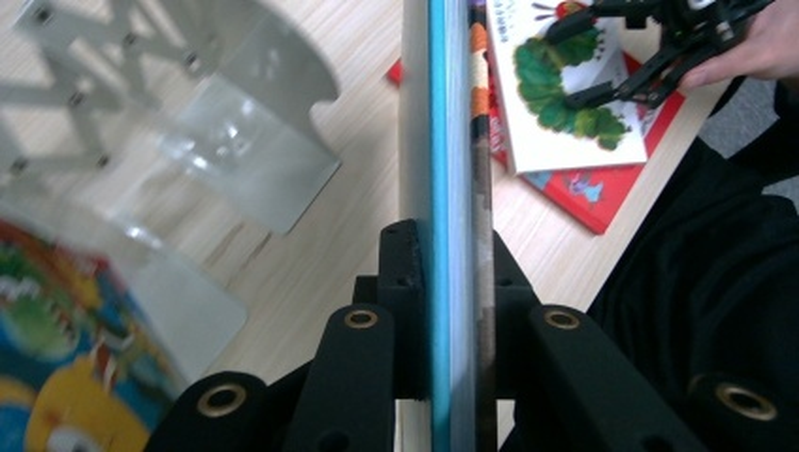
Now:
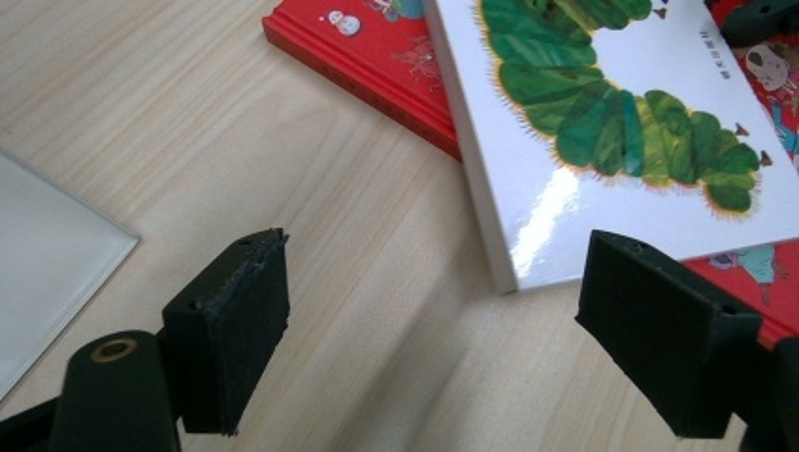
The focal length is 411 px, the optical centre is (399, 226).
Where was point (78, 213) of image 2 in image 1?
[319, 152]
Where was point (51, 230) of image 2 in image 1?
[310, 157]
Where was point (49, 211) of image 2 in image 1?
[309, 150]
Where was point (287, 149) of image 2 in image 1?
[395, 130]
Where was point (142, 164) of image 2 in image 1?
[339, 133]
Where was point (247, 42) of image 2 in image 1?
[378, 79]
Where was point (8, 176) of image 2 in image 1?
[294, 135]
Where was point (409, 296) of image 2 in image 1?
hidden
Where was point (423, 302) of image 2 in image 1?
hidden
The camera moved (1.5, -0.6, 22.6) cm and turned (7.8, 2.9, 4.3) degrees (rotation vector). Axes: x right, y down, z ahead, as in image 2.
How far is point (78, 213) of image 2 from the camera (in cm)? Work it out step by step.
In image 1: (319, 152)
Lens distortion: small
With the camera's turn undone = (319, 152) rotated by (-7.8, -2.9, -4.3) degrees = (295, 215)
Parallax in x = 295 - 78 = 217 px
Pixels from centre = 295 - 399 = -104 px
Depth = (focal length * move right - pixels from centre * move ahead) / parallax = (411 * 1.5 - (-104) * 22.6) / 217 = (616.5 - (-2350.4)) / 217 = 2966.9 / 217 = 13.7 cm
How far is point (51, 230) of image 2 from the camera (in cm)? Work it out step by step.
In image 1: (310, 157)
Lens distortion: small
With the camera's turn undone = (310, 157) rotated by (-7.8, -2.9, -4.3) degrees = (286, 221)
Parallax in x = 286 - 51 = 235 px
Pixels from centre = 286 - 399 = -113 px
Depth = (focal length * move right - pixels from centre * move ahead) / parallax = (411 * 1.5 - (-113) * 22.6) / 235 = (616.5 - (-2553.8)) / 235 = 3170.3 / 235 = 13.5 cm
